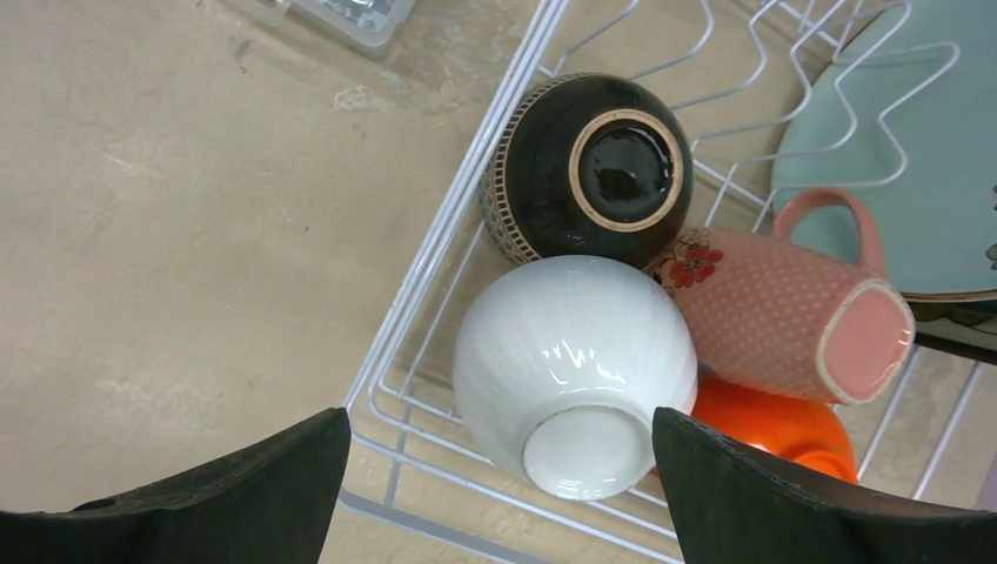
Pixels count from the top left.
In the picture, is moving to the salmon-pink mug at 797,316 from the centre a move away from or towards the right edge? towards
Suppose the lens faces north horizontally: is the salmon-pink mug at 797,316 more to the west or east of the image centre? east
